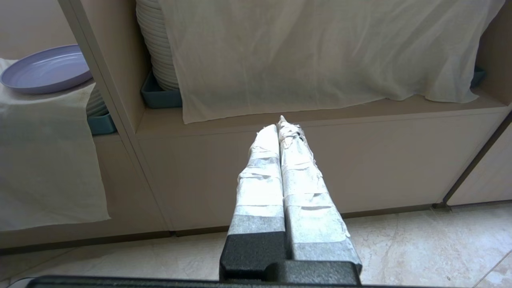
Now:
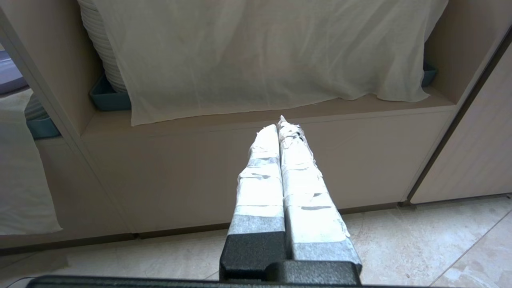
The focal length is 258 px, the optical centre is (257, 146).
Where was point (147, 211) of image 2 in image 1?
[187, 208]
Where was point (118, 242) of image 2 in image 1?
[154, 239]
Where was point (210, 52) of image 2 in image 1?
[264, 51]
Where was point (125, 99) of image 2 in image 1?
[176, 97]
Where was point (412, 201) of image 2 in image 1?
[448, 202]
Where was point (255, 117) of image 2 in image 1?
[304, 117]
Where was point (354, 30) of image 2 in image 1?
[408, 30]
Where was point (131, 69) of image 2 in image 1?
[186, 67]
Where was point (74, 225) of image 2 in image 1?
[115, 222]
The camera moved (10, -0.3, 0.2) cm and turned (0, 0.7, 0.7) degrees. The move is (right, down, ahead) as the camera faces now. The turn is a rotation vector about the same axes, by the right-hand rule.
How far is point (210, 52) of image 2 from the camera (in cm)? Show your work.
Match in image 1: (264, 51)
Lens distortion: small
Without the rotation = (264, 51) rotated by (0, -0.7, -0.7) degrees = (260, 51)
Shift in x = 260 - 210 = 50 px
Pixels from centre = 260 - 257 = 3 px
Depth = (focal length * move right - pixels from centre * move ahead) / shift = (258 * 10 - 3 * 0.2) / 50 = (2580 - 0.6) / 50 = 2579.4 / 50 = 51.6 cm
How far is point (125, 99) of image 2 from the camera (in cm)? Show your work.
Match in image 1: (176, 97)
Lens distortion: small
Without the rotation = (176, 97) rotated by (0, -0.7, -0.7) degrees = (172, 98)
Shift in x = 172 - 125 = 47 px
Pixels from centre = 172 - 257 = -85 px
Depth = (focal length * move right - pixels from centre * move ahead) / shift = (258 * 10 - (-85) * 0.2) / 47 = (2580 - (-17)) / 47 = 2597 / 47 = 55.3 cm
